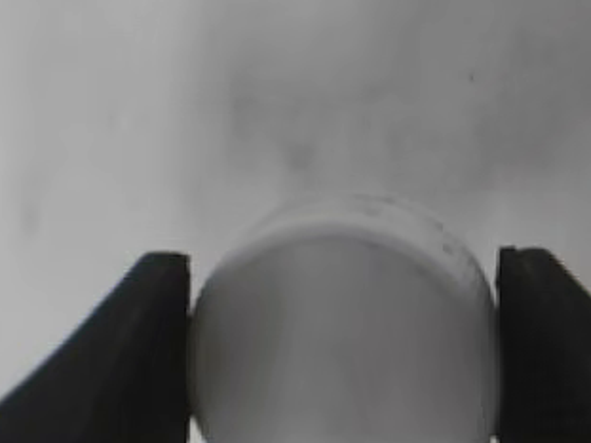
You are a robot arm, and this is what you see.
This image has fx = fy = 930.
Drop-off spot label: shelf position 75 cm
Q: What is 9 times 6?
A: 54
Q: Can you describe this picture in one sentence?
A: A blurry, close-up view shows a rounded grey object between two dark gripper fingers, in front of a pale, smudged surface.
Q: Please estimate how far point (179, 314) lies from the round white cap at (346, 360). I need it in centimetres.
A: 2.0 cm
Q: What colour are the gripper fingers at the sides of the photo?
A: The gripper fingers are black.
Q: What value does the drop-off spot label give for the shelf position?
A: The label gives 75 cm.
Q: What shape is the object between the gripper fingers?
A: It looks round, like a disc or a cap.
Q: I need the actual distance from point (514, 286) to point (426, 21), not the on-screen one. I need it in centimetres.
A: 4.6 cm
